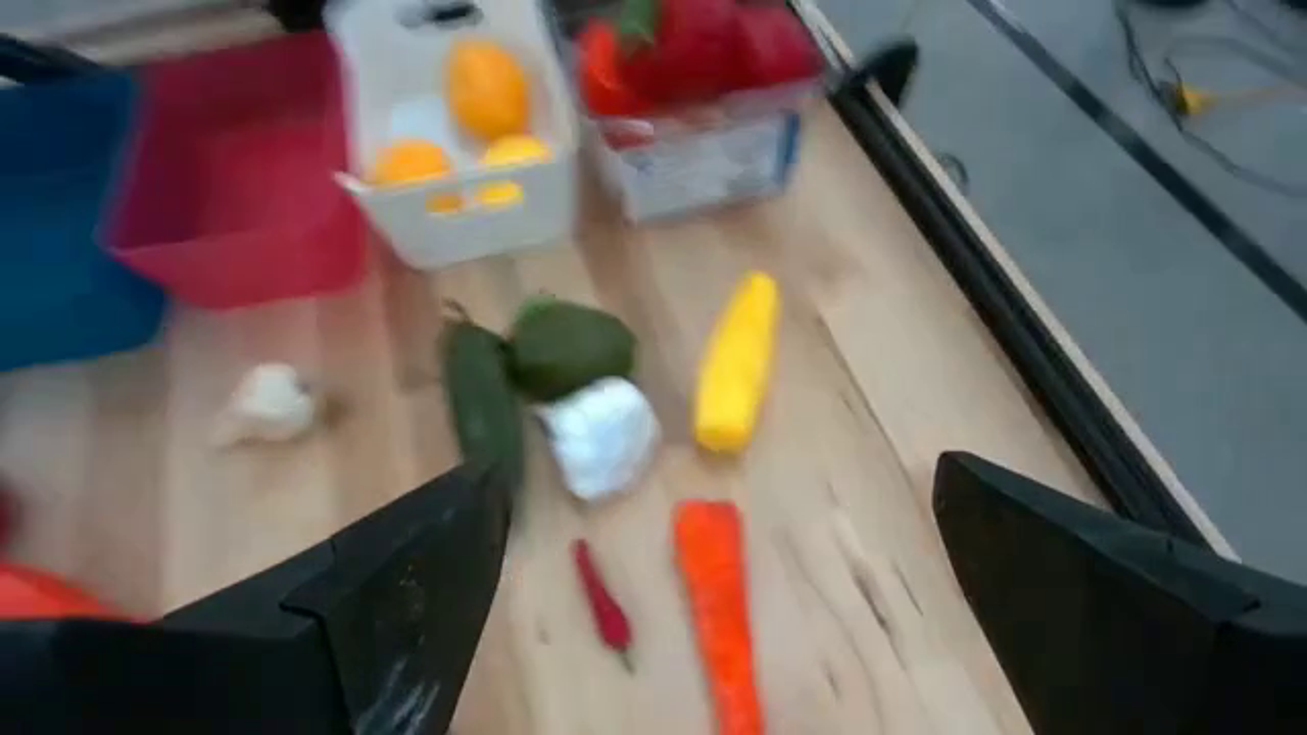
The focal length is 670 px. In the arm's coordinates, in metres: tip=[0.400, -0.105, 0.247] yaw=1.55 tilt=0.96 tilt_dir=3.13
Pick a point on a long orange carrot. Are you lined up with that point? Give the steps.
Long orange carrot: pixel (705, 523)
Spot straight below the gripper: (688, 703)
Offset right in the image: about 0.008 m
Offset up in the image: about 0.073 m
Image right, in the arm's axes = (cos(yaw), sin(yaw)) = (cos(1.55), sin(1.55)) = (0.021, 1.000)
Image up, in the arm's axes = (-sin(yaw), cos(yaw)) = (-1.000, 0.021)
Move = offset right * image right + offset up * image up = 0.008 * (0.021, 1.000) + 0.073 * (-1.000, 0.021) = (-0.073, 0.010) m
Target = tip + move = (0.400, -0.105) + (-0.073, 0.010) = (0.327, -0.095) m
Length of the move = sqrt((-0.073)^2 + 0.010^2) = 0.074 m
Lined up (within 0.02 m)? 0.074 >= 0.02, so no
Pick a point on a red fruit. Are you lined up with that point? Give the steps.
Red fruit: pixel (779, 50)
Spot straight below the gripper: (688, 703)
Offset right in the image: about 0.054 m
Offset up in the image: about 0.319 m
Image right, in the arm's axes = (cos(yaw), sin(yaw)) = (cos(1.55), sin(1.55)) = (0.021, 1.000)
Image up, in the arm's axes = (-sin(yaw), cos(yaw)) = (-1.000, 0.021)
Move = offset right * image right + offset up * image up = 0.054 * (0.021, 1.000) + 0.319 * (-1.000, 0.021) = (-0.318, 0.061) m
Target = tip + move = (0.400, -0.105) + (-0.318, 0.061) = (0.082, -0.044) m
Length of the move = sqrt((-0.318)^2 + 0.061^2) = 0.324 m
Lined up (within 0.02 m)? 0.324 >= 0.02, so no
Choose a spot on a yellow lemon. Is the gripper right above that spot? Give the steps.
Yellow lemon: pixel (497, 190)
Spot straight below the gripper: (688, 703)
Offset right in the image: about -0.109 m
Offset up in the image: about 0.263 m
Image right, in the arm's axes = (cos(yaw), sin(yaw)) = (cos(1.55), sin(1.55)) = (0.021, 1.000)
Image up, in the arm's axes = (-sin(yaw), cos(yaw)) = (-1.000, 0.021)
Move = offset right * image right + offset up * image up = -0.109 * (0.021, 1.000) + 0.263 * (-1.000, 0.021) = (-0.265, -0.103) m
Target = tip + move = (0.400, -0.105) + (-0.265, -0.103) = (0.135, -0.208) m
Length of the move = sqrt((-0.265)^2 + (-0.103)^2) = 0.284 m
Lined up (within 0.02 m)? 0.284 >= 0.02, so no
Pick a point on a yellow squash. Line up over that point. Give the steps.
Yellow squash: pixel (732, 370)
Spot straight below the gripper: (688, 703)
Offset right in the image: about 0.025 m
Offset up in the image: about 0.157 m
Image right, in the arm's axes = (cos(yaw), sin(yaw)) = (cos(1.55), sin(1.55)) = (0.021, 1.000)
Image up, in the arm's axes = (-sin(yaw), cos(yaw)) = (-1.000, 0.021)
Move = offset right * image right + offset up * image up = 0.025 * (0.021, 1.000) + 0.157 * (-1.000, 0.021) = (-0.156, 0.028) m
Target = tip + move = (0.400, -0.105) + (-0.156, 0.028) = (0.244, -0.077) m
Length of the move = sqrt((-0.156)^2 + 0.028^2) = 0.158 m
Already lined up (within 0.02 m)? 0.158 >= 0.02, so no
